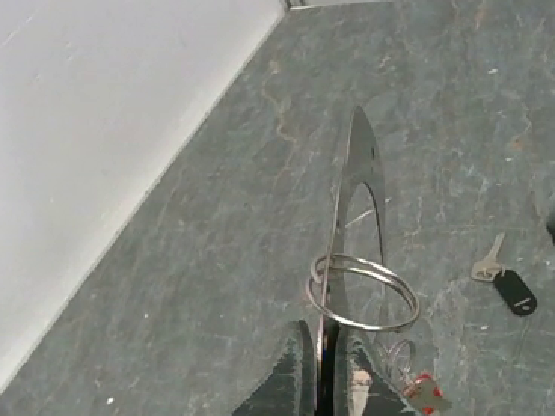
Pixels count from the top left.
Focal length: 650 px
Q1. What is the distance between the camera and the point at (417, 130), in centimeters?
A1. 71.0 centimeters

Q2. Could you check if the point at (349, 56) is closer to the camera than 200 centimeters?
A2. Yes

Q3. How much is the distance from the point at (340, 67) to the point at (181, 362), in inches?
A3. 17.1 inches

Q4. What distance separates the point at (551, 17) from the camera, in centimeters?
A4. 74.2 centimeters

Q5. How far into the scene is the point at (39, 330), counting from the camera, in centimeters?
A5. 75.7 centimeters

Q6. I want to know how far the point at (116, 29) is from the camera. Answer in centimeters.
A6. 82.3 centimeters

